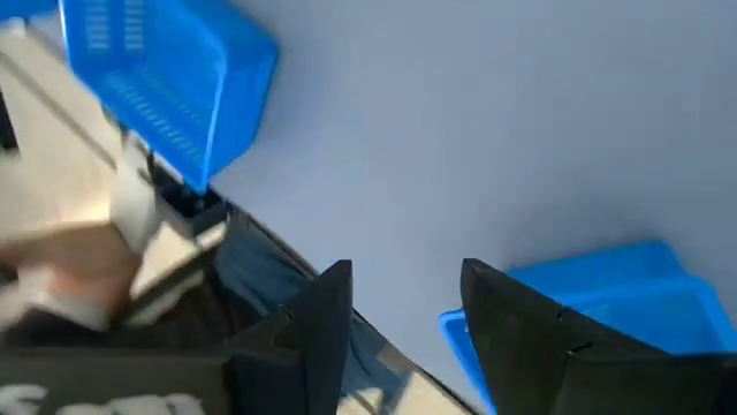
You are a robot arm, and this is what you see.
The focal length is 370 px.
For this image, is the camera closer to point (658, 239) or not, when compared with point (196, 93)? Yes or no?
=> yes
Has point (514, 119) got more than 26 cm of space between it and the camera? Yes or no?
=> no
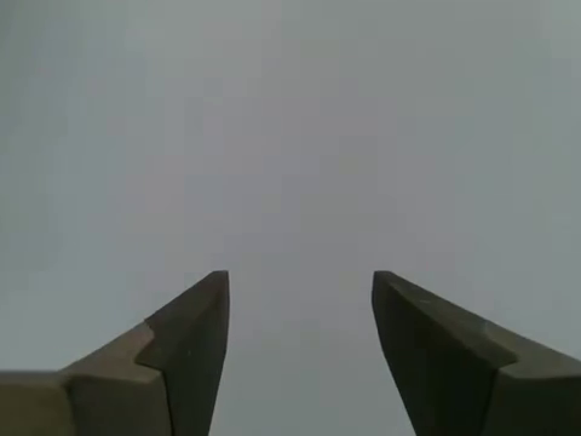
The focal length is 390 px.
For this image, is the camera closer to point (205, 29) or not, when compared with point (81, 182)? Yes or no?
=> no
Has point (225, 172) got more than 40 cm of space between it and the camera? Yes or no?
=> no
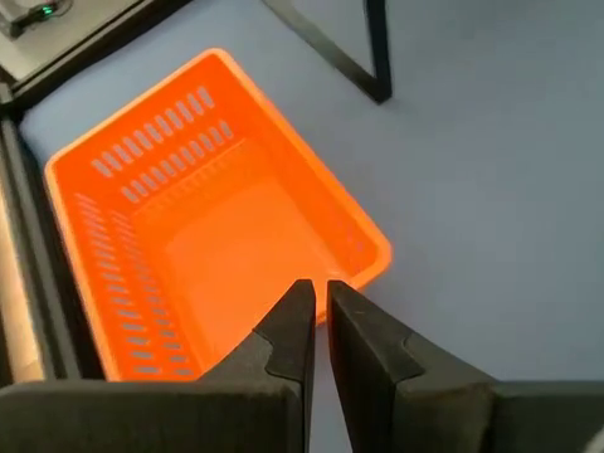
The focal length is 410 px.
Has point (213, 157) got more than 10 cm of space between it and the camera? Yes or no?
=> yes
